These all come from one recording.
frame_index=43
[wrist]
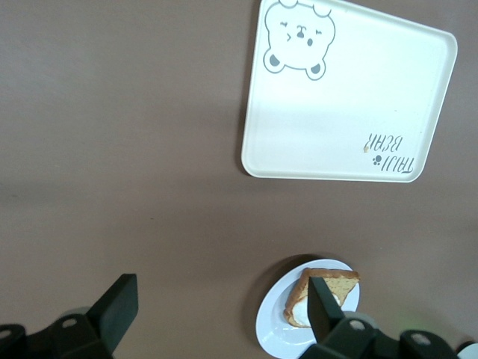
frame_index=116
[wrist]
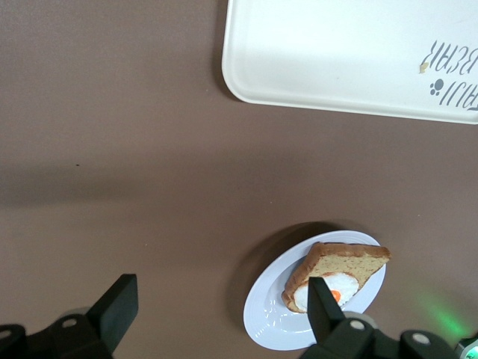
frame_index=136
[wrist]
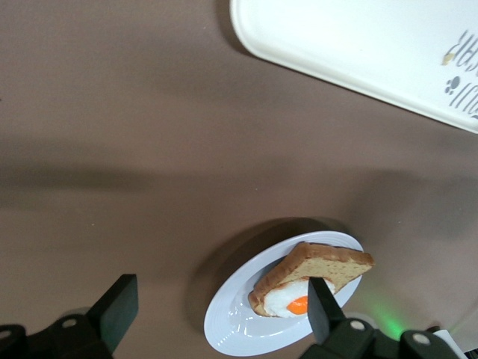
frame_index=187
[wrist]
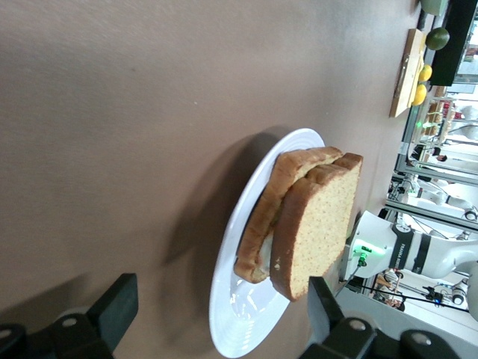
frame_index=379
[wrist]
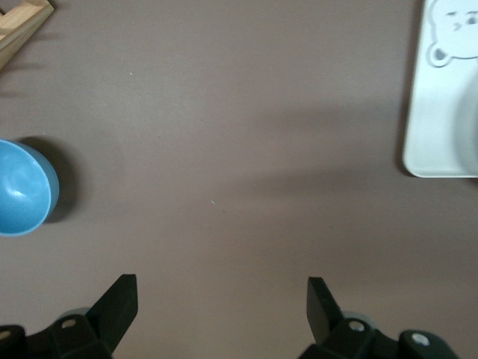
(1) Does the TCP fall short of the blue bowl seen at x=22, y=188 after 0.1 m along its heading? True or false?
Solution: true
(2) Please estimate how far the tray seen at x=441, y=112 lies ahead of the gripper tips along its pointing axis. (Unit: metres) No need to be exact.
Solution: Projected onto the approach axis, the distance from the fingertips to the tray seen at x=441, y=112 comes to 0.26 m.
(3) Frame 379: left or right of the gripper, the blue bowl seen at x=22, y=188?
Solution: With the gripper as reference, the blue bowl seen at x=22, y=188 sits to the left.
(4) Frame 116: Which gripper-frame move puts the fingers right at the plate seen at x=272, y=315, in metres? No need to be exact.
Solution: To land the fingertips on the plate seen at x=272, y=315, translate the gripper 0.06 m to the right, 0.15 m down and 0.23 m forward.
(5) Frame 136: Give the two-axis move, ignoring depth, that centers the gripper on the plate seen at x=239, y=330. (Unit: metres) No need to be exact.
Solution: In the wrist camera view, aligning the jaws with the plate seen at x=239, y=330 takes a move of 0.01 m to the right and 0.14 m down.
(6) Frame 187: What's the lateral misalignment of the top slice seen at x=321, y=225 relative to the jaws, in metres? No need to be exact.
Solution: In the left-right direction, the top slice seen at x=321, y=225 is displaced from the claw by 0.08 m to the right.
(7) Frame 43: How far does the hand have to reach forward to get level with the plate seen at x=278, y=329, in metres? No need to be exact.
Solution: Moving straight along its axis, the tool tip reaches the level of the plate seen at x=278, y=329 after 0.36 m.
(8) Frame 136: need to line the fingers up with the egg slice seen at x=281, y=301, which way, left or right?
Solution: Measured against the claw, the egg slice seen at x=281, y=301 lies right.
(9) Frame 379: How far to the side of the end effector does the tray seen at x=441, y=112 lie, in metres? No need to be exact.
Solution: The left/right displacement of the tray seen at x=441, y=112 relative to the tool tip is 0.30 m to the right.
